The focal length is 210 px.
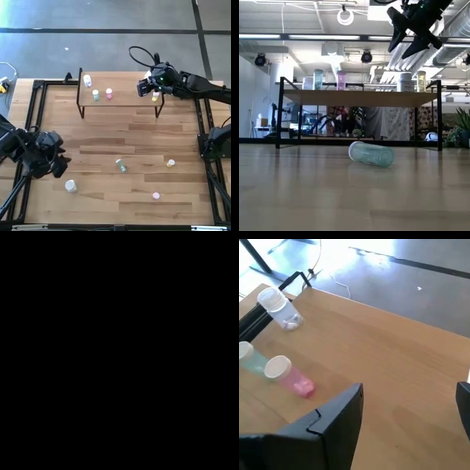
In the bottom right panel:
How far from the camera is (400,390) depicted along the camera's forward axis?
23.5cm

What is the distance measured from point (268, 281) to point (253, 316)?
195.9cm

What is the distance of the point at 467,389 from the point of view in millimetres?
86

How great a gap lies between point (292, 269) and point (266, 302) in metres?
2.294

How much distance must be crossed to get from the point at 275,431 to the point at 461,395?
415 mm

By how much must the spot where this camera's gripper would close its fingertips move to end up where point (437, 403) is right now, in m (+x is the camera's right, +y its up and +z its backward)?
(0.059, -0.035, -0.108)

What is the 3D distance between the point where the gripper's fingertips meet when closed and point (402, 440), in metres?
0.124

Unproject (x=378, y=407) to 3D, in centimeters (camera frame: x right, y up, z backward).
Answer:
(2.8, -6.0, -23.3)

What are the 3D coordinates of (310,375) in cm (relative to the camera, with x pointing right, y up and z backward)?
(-5.5, -2.8, -28.6)

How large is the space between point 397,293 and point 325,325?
58.82 inches

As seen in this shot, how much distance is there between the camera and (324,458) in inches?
2.40

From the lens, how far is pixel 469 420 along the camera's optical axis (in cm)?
8.2

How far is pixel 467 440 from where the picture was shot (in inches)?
7.28

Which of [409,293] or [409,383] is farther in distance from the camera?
[409,293]

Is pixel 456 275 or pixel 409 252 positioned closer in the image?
pixel 456 275

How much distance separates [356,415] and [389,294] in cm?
172.8

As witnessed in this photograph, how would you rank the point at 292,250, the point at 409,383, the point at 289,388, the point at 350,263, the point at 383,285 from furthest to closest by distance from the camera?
the point at 292,250 > the point at 350,263 > the point at 383,285 > the point at 289,388 > the point at 409,383

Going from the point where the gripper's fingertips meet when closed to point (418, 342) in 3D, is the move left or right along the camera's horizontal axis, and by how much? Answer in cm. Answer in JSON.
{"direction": "right", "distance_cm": 5.4}

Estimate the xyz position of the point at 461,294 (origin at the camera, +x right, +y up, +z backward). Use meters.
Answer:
(0.823, 0.467, -1.482)

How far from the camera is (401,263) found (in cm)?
188.3

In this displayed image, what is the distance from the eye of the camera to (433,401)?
21.6 cm

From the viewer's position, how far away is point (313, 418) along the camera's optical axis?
7.0cm

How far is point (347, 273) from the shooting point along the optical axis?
6.689ft

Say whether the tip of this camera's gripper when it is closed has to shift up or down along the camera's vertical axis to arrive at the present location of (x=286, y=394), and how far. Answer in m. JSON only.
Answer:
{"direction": "down", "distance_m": 0.032}

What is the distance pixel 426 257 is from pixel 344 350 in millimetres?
1901

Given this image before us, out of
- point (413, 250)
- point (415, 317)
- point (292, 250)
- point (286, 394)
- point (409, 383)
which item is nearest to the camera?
point (409, 383)

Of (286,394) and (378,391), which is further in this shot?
(286,394)
